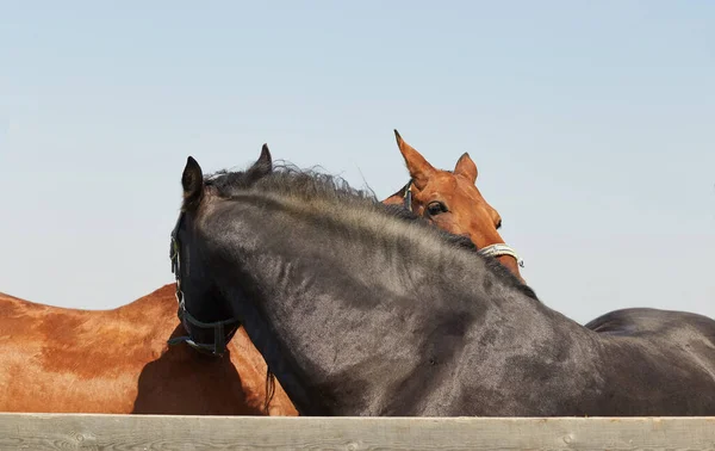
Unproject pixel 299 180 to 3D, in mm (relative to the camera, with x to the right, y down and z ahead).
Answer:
(-300, -232, 10273)

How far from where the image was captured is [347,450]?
688 cm

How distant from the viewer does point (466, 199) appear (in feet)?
41.9

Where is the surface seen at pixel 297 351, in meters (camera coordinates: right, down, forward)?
(-0.29, 0.60, 9.45)

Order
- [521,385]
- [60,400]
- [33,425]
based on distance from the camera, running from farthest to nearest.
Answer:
[60,400] → [521,385] → [33,425]

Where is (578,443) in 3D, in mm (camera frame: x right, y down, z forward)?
(763, 750, 6828)

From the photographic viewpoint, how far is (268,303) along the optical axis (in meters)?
9.72

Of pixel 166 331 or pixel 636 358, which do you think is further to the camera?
pixel 166 331

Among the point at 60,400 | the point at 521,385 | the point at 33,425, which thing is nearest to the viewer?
the point at 33,425

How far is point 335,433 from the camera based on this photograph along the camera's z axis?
6.92 metres

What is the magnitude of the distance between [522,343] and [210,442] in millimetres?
2575

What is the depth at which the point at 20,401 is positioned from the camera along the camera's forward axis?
11.4m

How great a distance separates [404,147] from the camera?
14.0 m

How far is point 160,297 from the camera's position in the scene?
12.4 metres

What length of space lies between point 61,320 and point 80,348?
19.0 inches

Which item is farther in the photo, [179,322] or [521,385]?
[179,322]

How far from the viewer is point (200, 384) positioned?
37.7ft

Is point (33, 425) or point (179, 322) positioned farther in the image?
point (179, 322)

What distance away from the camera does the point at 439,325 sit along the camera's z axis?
30.3ft

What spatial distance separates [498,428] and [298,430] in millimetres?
706

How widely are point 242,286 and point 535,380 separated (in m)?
1.71

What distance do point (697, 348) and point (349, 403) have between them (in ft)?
10.0

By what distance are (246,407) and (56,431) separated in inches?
178
